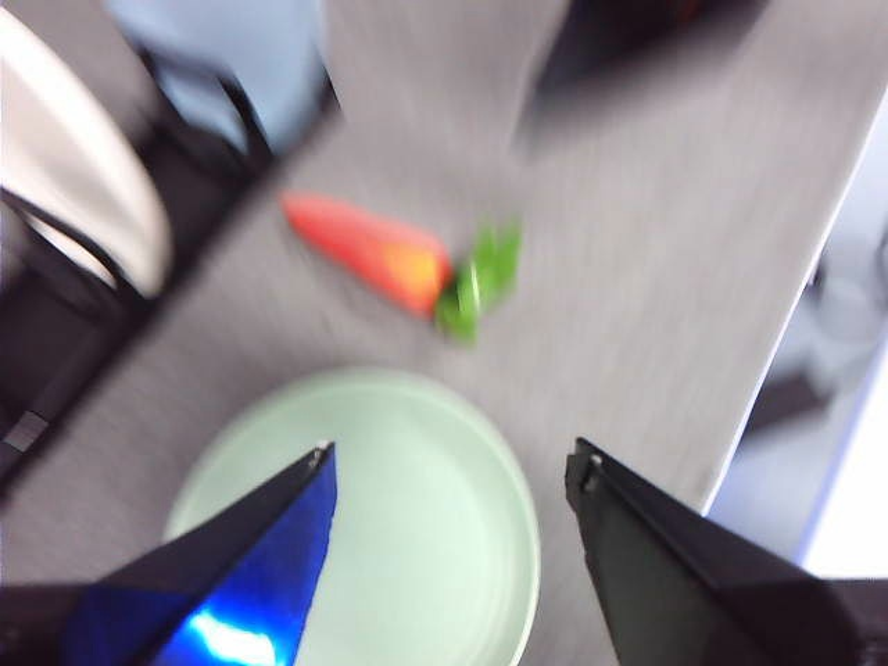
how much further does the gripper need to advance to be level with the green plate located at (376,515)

~18.1 cm

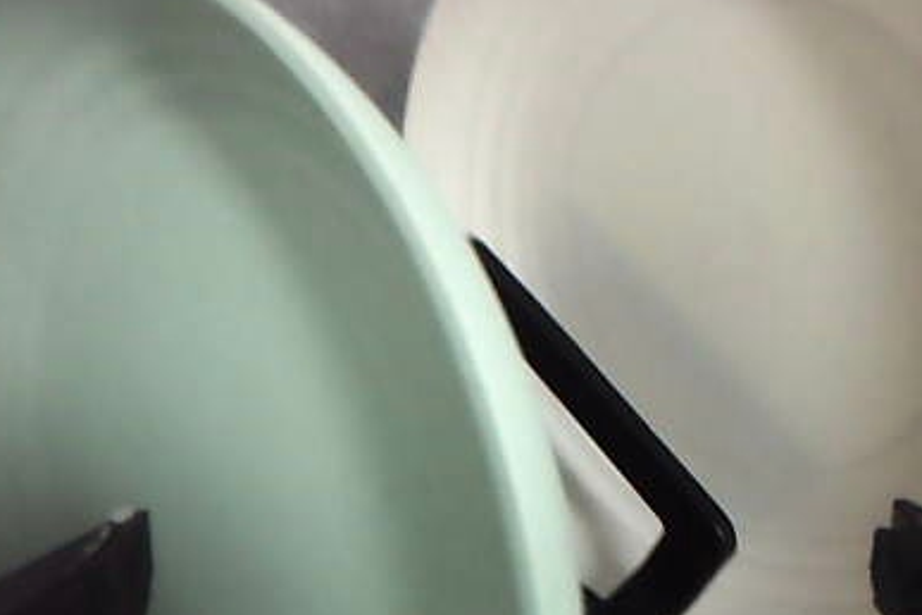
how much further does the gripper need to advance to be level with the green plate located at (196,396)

~6.9 cm

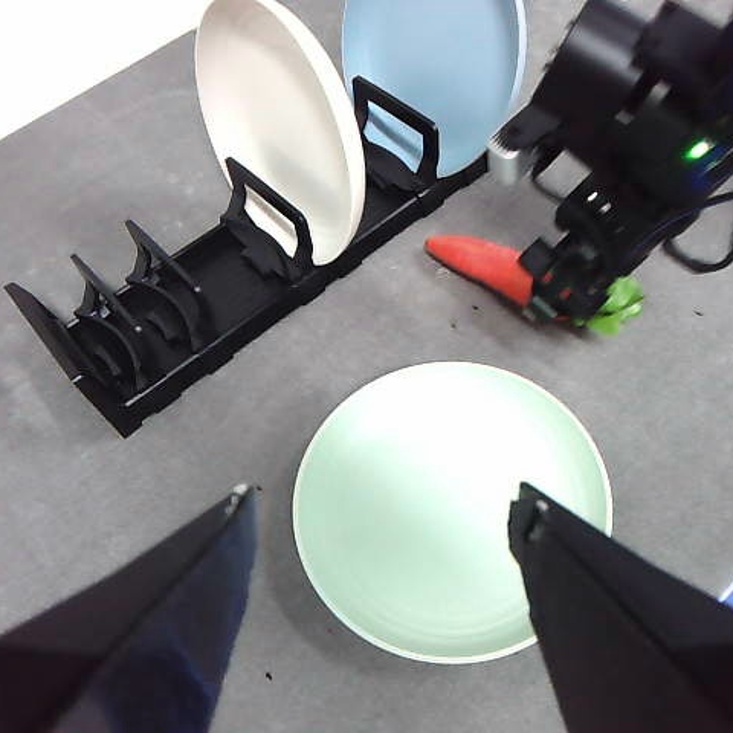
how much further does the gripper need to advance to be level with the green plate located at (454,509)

~28.2 cm

